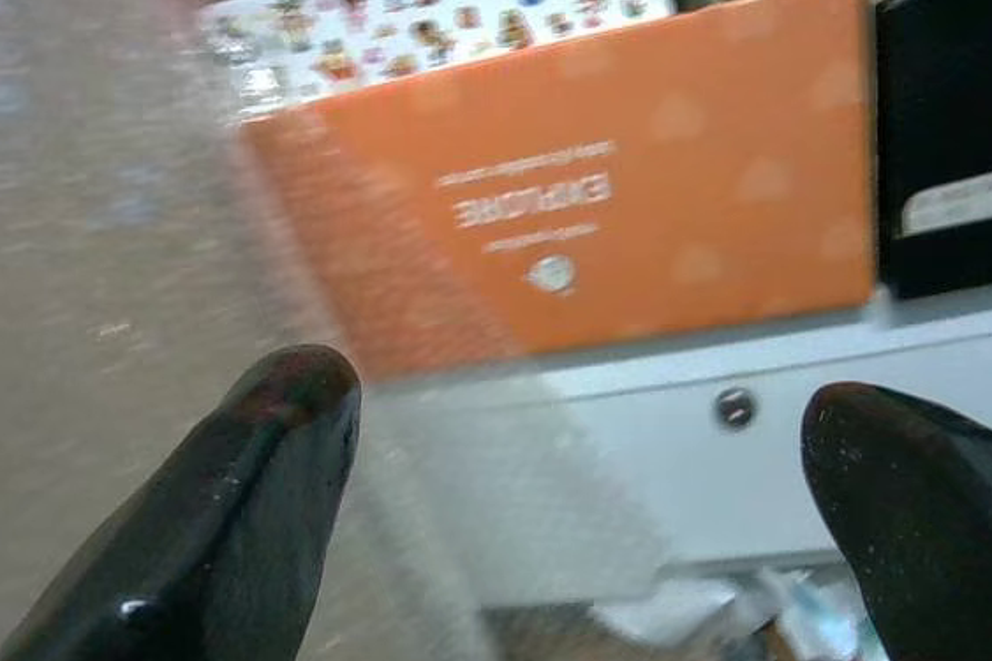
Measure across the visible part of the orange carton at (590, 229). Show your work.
True span ~ 13.5 cm
Edge pixels: (548, 46), (617, 341)
Span in pixels = sqrt((617 - 548)**2 + (341 - 46)**2) = 303 px
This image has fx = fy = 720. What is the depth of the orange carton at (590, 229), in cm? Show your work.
Depth = focal length * true span / span in pixels = 720 * 13.5 / 303 = 32.1 cm
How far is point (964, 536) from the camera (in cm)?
6.6
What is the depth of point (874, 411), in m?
0.084
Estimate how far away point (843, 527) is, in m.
0.092
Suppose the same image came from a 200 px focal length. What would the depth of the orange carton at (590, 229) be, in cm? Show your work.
Depth = focal length * true span / span in pixels = 200 * 13.5 / 303 = 8.9 cm
